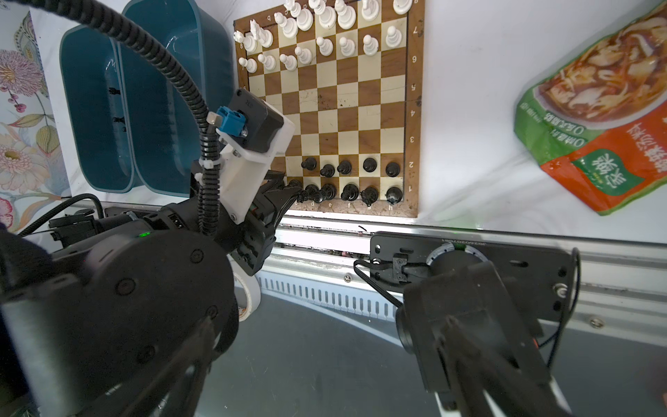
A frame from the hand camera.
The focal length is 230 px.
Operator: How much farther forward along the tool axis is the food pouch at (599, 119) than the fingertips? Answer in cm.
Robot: It's 13.8 cm.
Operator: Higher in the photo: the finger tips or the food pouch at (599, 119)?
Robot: The food pouch at (599, 119) is higher in the photo.
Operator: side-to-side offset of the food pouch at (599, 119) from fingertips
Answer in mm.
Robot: Best guess: 232 mm right.
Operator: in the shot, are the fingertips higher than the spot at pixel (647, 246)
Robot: No.
